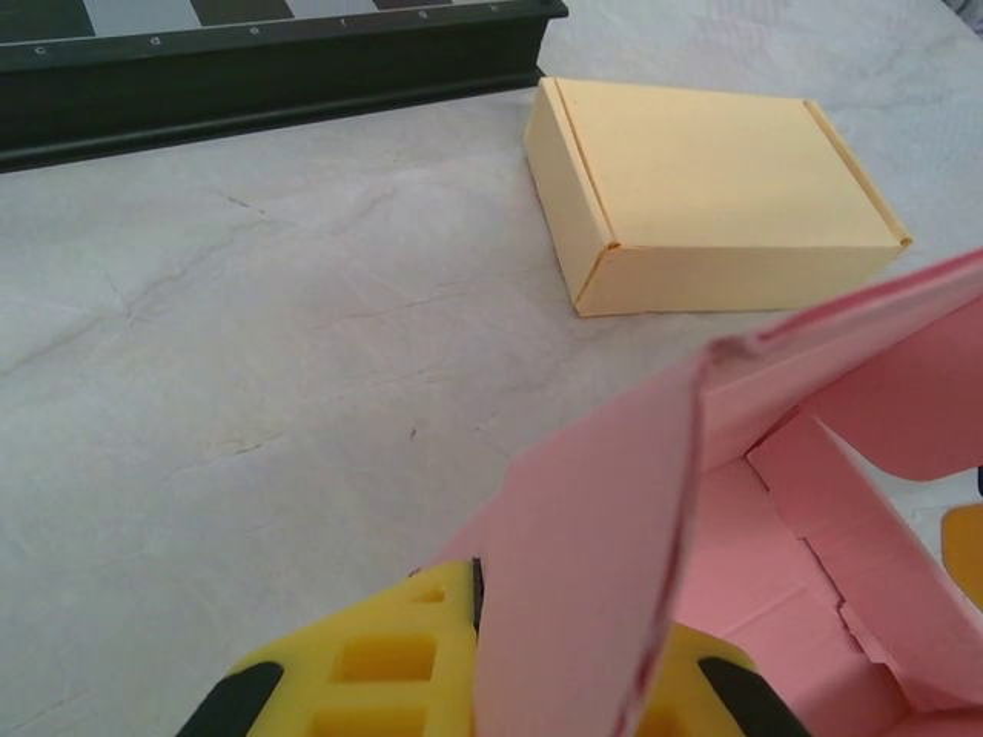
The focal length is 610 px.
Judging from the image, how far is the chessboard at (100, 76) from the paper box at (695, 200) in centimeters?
That's roughly 24.3 cm.
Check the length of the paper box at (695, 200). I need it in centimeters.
Estimated 15.6 cm.
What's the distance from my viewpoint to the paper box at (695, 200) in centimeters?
The paper box at (695, 200) sits about 25.2 cm away.
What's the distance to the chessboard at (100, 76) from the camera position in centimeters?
Approximately 23.3 cm.
